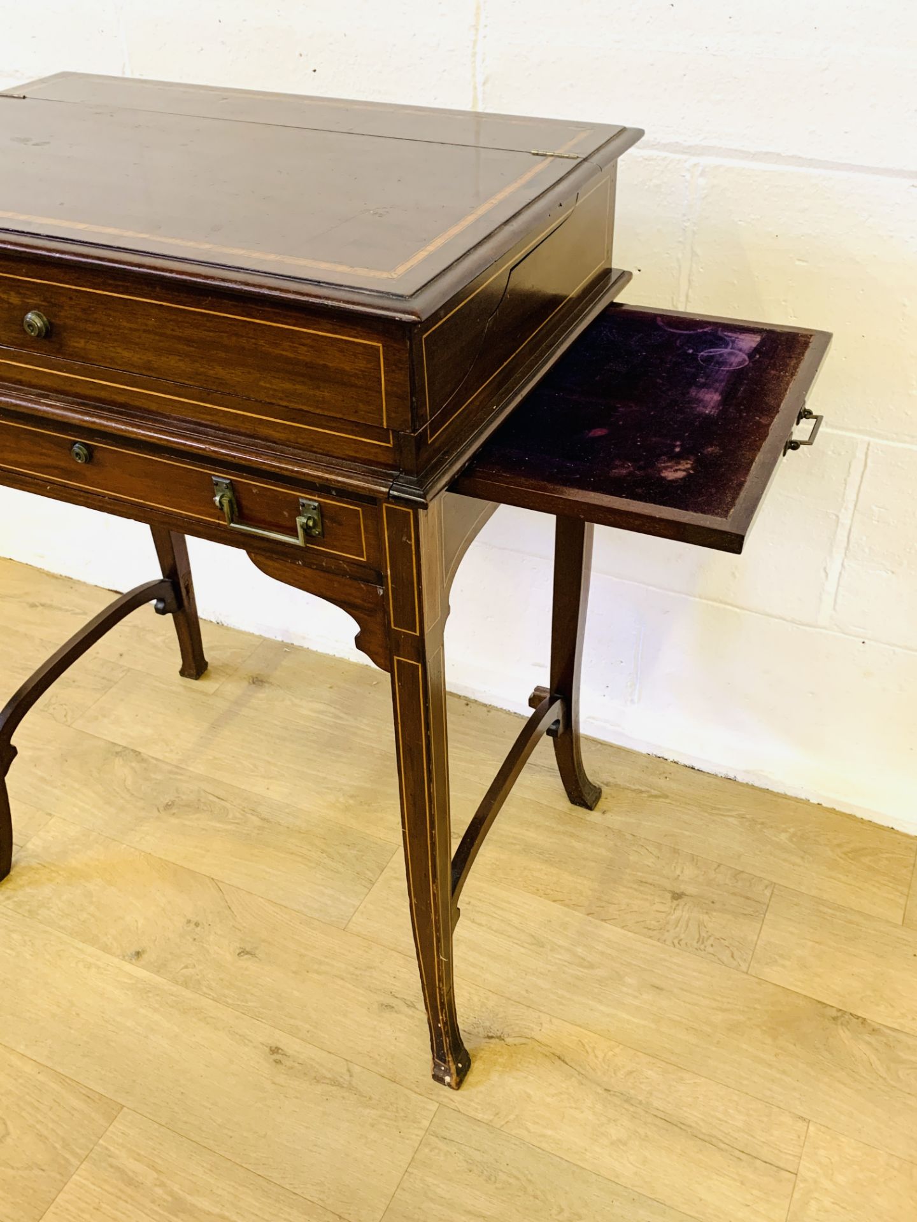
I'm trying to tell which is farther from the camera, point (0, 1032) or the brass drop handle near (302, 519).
point (0, 1032)
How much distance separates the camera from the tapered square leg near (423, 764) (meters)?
1.589
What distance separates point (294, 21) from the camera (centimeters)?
199.5
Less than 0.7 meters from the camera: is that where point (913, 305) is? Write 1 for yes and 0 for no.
0
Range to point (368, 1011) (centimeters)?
193.6
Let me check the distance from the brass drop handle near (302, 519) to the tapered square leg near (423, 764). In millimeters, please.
276
